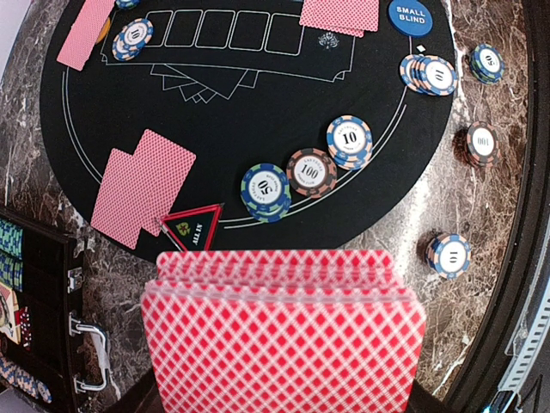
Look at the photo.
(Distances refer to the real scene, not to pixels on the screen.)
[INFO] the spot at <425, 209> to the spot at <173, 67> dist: 11.0 in
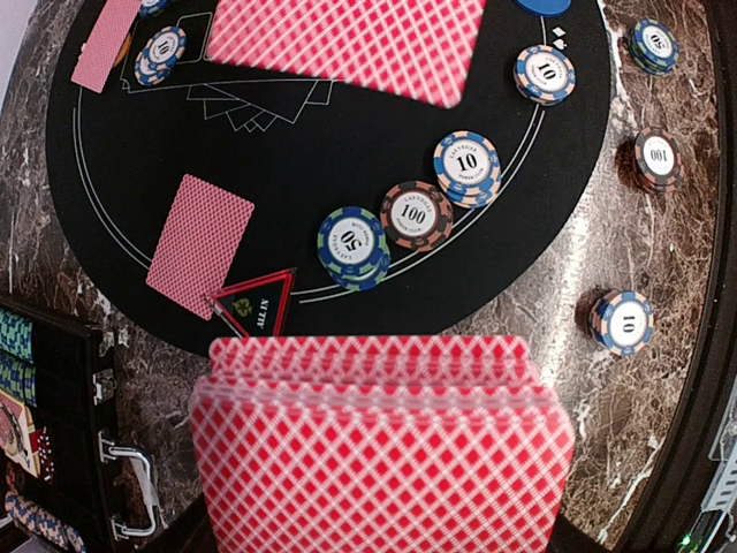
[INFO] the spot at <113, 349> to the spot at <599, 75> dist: 16.7 in
